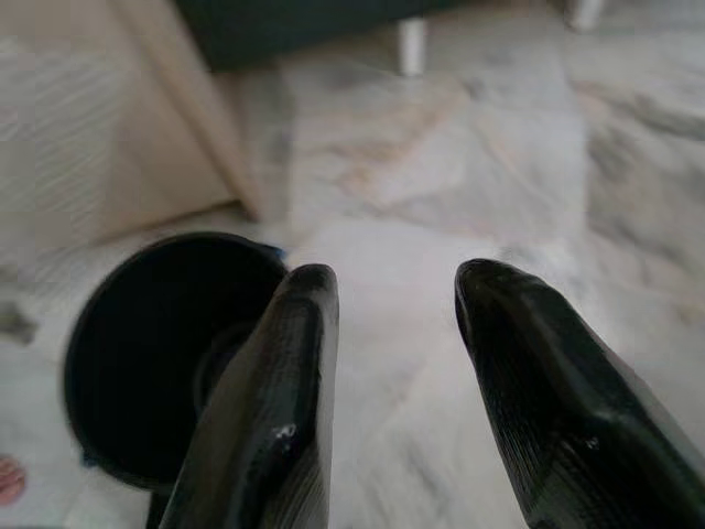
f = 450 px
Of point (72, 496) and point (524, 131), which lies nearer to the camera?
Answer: point (72, 496)
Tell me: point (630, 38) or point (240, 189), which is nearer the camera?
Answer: point (240, 189)
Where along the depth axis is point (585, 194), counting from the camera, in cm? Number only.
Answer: 84.7
